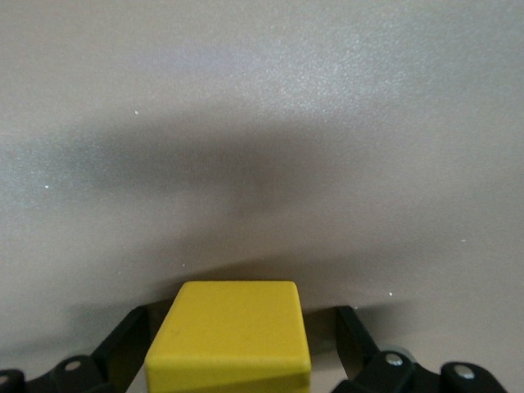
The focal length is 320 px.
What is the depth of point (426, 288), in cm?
14.1
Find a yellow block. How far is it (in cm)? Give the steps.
Location: (232, 336)
Endpoints: (155, 337), (305, 337)
Size in pixels = 305 - 155 = 150 px
Real size: about 5.1 cm
Depth = focal length * real size / size in pixels = 320 * 5.1 / 150 = 10.9 cm
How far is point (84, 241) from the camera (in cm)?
13.7
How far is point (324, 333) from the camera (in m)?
0.147
